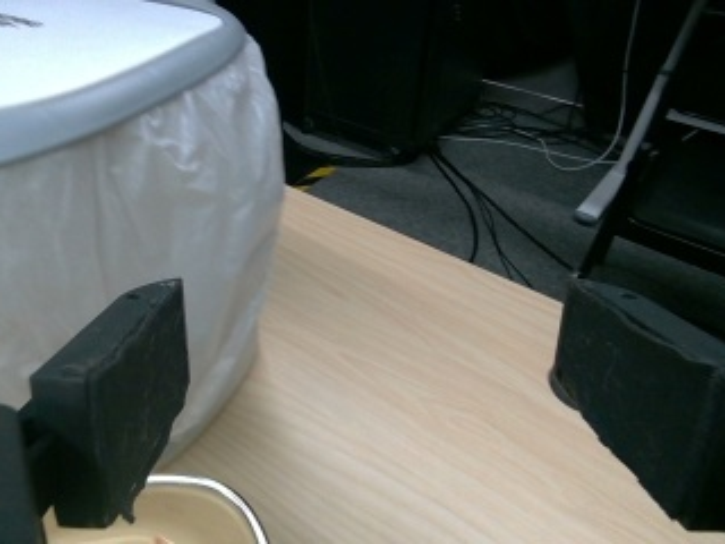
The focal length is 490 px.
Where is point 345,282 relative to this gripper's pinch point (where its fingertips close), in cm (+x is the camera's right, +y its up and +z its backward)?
(-1.8, -0.3, -35.7)

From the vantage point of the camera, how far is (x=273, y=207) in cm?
24.5

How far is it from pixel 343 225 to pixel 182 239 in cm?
33.5

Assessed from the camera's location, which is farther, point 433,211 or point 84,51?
point 433,211

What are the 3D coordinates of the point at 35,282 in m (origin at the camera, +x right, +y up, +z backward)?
(-0.120, -0.004, -0.171)

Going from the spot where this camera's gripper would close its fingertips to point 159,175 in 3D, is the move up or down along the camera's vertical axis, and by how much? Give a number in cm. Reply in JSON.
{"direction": "up", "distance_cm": 4.5}

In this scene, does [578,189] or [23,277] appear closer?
[23,277]

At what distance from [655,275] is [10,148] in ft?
5.345

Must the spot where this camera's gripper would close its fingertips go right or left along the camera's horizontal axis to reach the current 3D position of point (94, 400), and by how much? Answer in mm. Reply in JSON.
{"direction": "left", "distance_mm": 35}

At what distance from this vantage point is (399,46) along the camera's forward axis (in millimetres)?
1592

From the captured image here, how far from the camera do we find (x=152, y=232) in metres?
0.198

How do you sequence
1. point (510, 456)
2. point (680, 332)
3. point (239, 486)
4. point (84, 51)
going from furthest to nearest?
1. point (510, 456)
2. point (239, 486)
3. point (84, 51)
4. point (680, 332)

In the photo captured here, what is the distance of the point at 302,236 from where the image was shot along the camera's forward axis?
0.516 meters

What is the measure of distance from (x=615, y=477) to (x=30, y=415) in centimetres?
37.7

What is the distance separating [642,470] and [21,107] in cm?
19.4

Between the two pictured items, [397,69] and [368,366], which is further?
[397,69]

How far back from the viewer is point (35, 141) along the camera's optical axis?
0.155 m

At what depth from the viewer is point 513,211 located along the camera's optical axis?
170.6 centimetres

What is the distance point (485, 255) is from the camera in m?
1.525

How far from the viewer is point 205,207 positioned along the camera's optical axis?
210 millimetres

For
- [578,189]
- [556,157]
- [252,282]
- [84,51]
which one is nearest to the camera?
[84,51]

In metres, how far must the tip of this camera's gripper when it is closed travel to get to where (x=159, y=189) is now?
0.122

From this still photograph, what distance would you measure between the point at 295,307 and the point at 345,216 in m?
0.148

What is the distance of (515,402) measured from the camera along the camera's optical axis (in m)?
0.385

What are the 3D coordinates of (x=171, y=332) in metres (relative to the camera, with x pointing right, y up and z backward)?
(-0.034, -0.011, -0.085)

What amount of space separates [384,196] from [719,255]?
100.7 centimetres

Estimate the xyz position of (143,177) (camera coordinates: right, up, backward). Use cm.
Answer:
(-8.6, 3.7, -18.7)
